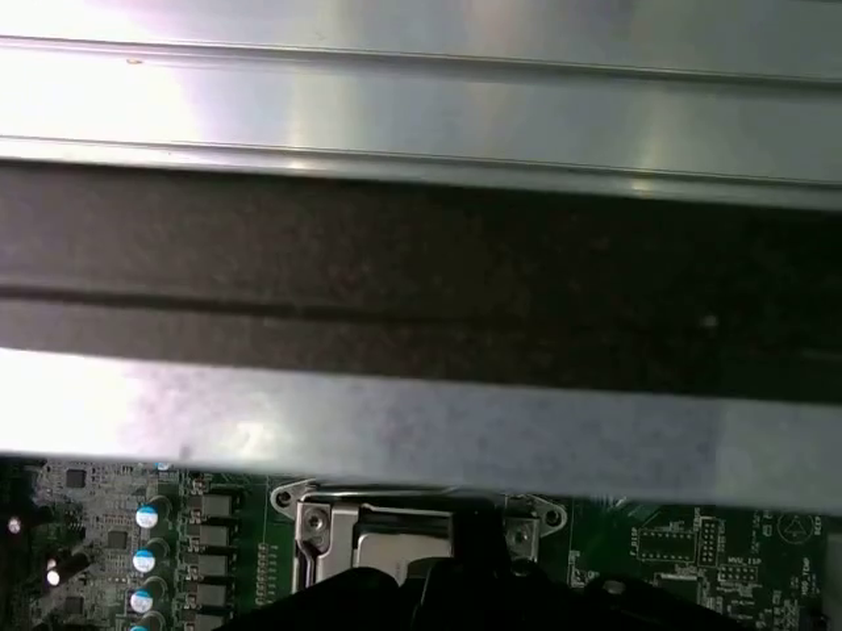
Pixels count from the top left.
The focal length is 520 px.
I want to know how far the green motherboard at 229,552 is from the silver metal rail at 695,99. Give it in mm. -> around 238 millimeters
